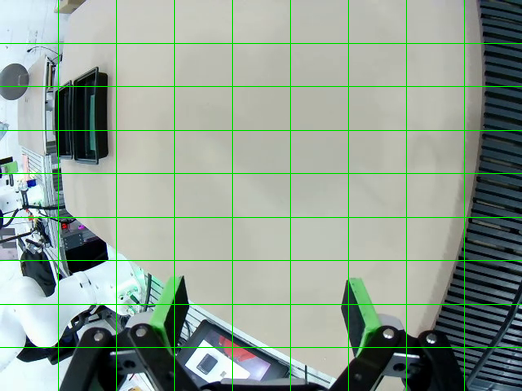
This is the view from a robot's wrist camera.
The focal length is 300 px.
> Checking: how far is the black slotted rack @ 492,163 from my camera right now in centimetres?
In camera coordinates, the black slotted rack @ 492,163 has a depth of 16.2 cm.
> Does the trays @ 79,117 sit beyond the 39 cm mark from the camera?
Yes
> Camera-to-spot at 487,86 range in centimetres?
The spot at 487,86 is at a depth of 15.2 cm.
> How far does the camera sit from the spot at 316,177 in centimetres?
The spot at 316,177 has a depth from the camera of 27.6 cm.
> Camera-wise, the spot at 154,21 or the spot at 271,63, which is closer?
Between the spot at 154,21 and the spot at 271,63, the one closer to the camera is the spot at 271,63.
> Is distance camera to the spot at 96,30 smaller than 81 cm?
Yes
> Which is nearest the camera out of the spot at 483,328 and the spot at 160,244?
For the spot at 483,328 versus the spot at 160,244, closer to the camera is the spot at 483,328.
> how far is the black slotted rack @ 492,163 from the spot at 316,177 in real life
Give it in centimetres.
From the spot at 316,177 to the black slotted rack @ 492,163 it is 16.2 cm.
